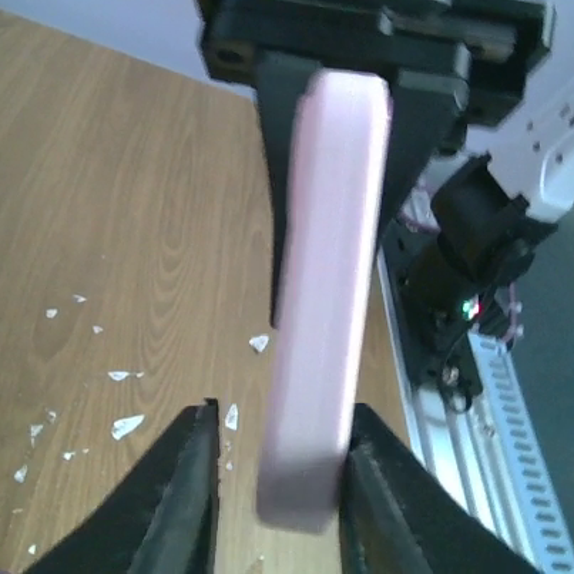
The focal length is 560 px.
Euclidean distance to the pink-cased phone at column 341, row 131 from fingertips	5.2 cm
